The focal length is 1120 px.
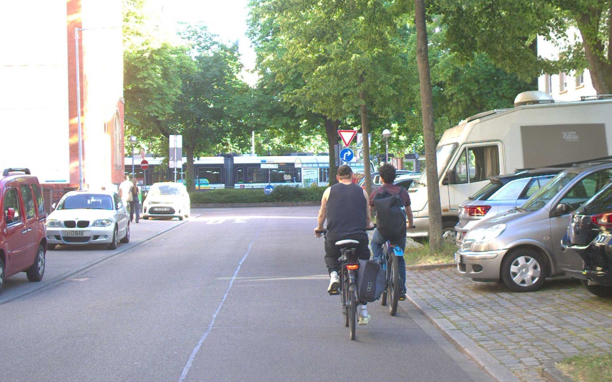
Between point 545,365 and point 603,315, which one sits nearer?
point 545,365

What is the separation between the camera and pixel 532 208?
605 inches

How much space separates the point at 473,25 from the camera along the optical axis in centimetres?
2013

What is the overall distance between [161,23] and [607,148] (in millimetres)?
38010

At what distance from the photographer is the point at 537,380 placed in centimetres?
871

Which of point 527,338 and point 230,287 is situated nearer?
point 527,338

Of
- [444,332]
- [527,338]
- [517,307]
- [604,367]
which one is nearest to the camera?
[604,367]

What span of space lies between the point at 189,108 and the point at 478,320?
52.6 meters

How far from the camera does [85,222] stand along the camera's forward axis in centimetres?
2634

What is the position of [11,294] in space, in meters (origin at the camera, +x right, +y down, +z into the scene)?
(-4.38, 1.54, 16.66)

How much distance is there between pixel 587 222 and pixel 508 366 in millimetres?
3403

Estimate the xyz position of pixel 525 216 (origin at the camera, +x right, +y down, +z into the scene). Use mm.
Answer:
(2944, 338, 14999)

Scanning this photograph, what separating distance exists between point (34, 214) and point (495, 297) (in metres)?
7.49

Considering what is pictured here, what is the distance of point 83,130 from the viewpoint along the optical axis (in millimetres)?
43782

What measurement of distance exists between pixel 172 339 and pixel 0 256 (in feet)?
17.9

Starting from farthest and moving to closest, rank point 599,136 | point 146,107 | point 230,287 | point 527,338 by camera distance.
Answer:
point 146,107 → point 599,136 → point 230,287 → point 527,338

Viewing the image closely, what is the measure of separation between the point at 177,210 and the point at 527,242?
3050 centimetres

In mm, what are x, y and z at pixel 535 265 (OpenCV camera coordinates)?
(2963, 965, 14495)

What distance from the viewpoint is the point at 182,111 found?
192 ft

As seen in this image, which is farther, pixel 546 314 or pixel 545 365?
pixel 546 314

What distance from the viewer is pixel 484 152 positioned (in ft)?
76.9

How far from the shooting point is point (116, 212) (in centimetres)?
2731

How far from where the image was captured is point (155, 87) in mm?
57109
